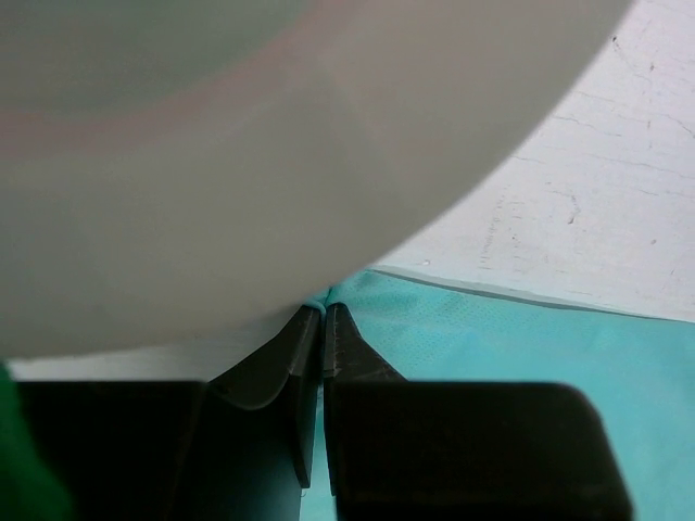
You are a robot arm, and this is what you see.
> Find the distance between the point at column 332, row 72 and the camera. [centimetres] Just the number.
13.1
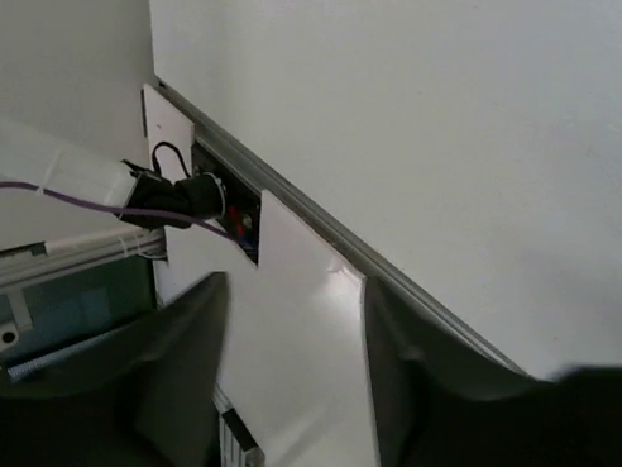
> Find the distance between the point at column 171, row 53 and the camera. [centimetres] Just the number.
74.4
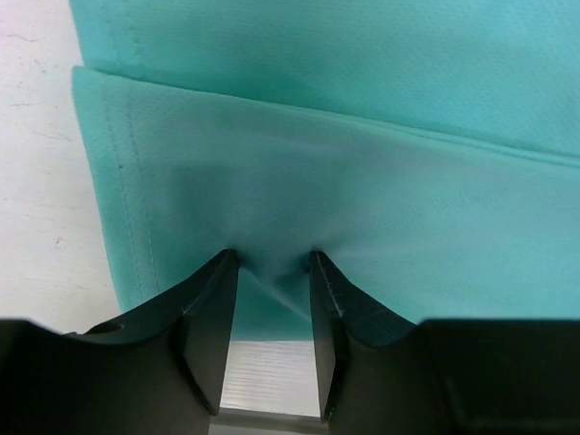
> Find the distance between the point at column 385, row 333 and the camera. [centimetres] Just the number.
7.1
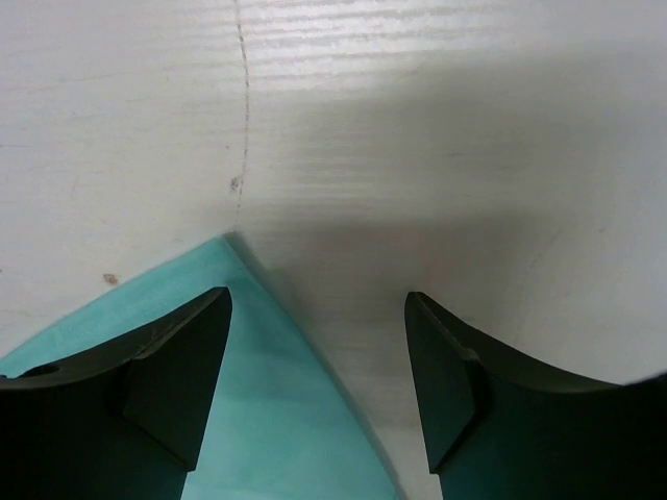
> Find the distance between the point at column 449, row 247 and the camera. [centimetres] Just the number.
14.3
